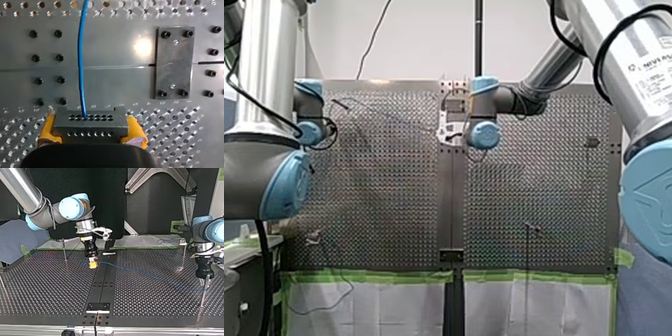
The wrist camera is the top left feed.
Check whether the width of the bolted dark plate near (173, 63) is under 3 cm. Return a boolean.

false

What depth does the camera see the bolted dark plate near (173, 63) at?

28.8 cm

